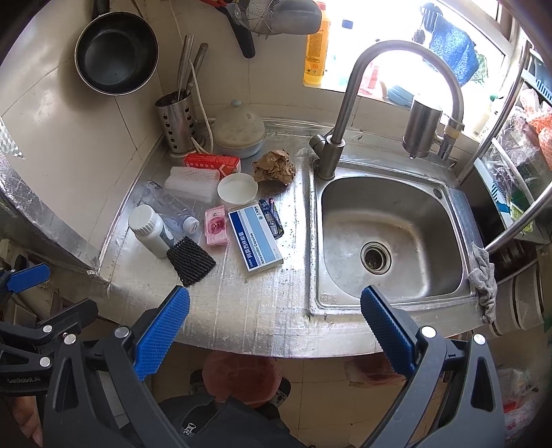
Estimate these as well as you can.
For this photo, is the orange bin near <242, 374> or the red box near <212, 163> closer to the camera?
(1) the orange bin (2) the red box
2

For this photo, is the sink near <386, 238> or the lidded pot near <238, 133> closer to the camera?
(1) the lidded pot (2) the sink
1

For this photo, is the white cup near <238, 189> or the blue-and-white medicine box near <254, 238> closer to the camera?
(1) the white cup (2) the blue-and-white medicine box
2

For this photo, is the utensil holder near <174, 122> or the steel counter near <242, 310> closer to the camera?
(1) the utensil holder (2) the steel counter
2

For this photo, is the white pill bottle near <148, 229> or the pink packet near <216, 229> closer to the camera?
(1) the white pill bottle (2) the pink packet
1

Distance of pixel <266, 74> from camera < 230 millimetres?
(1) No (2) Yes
1

